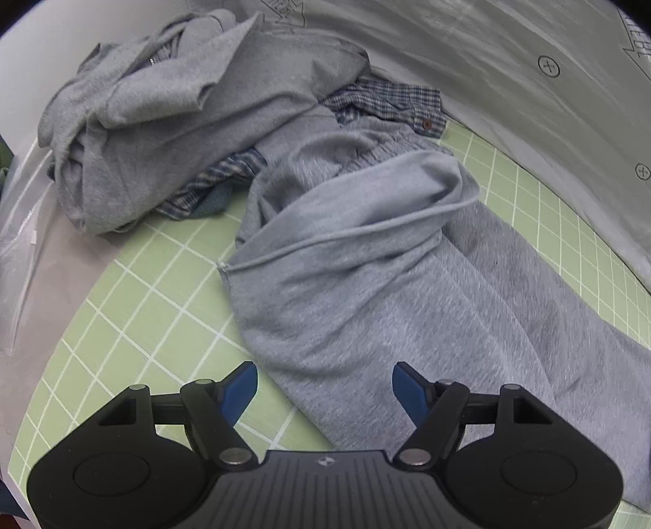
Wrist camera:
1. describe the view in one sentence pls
A black gripper with blue fingertips is over a green gridded surface with crumpled grey clothes and some checked fabric on it, and plastic sheeting around it.
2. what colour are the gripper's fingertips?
They're dark blue.
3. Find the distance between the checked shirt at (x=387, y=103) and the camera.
30.5 centimetres
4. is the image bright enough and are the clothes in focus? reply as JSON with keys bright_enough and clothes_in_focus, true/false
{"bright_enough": true, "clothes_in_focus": true}
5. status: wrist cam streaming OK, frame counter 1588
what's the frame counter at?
The frame counter is at 1588.
